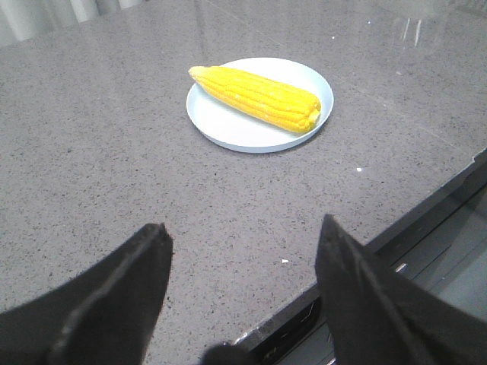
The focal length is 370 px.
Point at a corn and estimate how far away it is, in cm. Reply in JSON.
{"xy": [278, 103], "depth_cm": 42.2}
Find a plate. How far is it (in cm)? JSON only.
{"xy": [236, 131], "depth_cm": 45.0}
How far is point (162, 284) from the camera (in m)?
0.108
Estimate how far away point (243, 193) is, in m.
0.387
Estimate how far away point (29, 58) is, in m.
0.608
